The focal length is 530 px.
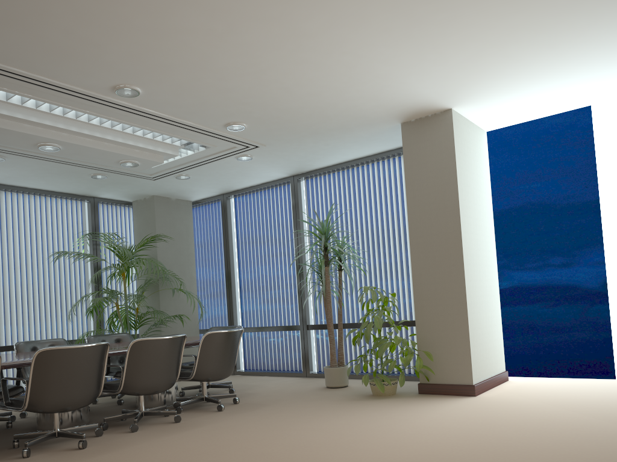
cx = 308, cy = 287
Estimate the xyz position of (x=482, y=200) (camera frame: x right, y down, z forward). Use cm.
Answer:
(203, -101, 620)

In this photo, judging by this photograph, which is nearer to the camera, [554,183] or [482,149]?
[482,149]

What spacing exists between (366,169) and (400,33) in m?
3.36

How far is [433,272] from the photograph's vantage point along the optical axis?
18.9 feet

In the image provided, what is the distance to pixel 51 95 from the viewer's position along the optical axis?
468 centimetres

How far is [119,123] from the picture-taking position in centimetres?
548

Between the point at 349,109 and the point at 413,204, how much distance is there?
1.26m

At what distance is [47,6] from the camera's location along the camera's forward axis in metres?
3.37

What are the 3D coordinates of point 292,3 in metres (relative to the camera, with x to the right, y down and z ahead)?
(-0.11, -1.88, 3.51)

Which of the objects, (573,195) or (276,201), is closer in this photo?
(276,201)

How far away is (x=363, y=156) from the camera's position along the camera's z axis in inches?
285

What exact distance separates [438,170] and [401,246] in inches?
61.8

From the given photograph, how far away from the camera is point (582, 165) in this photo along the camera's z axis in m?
29.2

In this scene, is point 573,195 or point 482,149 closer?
point 482,149

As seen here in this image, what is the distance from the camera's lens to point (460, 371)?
18.4 ft

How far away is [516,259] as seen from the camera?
3015 centimetres

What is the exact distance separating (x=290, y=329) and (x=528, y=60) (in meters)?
4.90

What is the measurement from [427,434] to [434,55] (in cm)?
306

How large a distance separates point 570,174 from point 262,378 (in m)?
27.2

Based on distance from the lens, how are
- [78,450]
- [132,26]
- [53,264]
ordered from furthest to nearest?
[53,264] > [78,450] > [132,26]

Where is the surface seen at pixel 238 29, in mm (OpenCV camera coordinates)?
(-496, -1842, 3784)

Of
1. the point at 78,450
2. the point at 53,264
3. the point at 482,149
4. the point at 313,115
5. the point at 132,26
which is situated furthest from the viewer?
the point at 53,264

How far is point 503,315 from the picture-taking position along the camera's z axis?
1191 inches
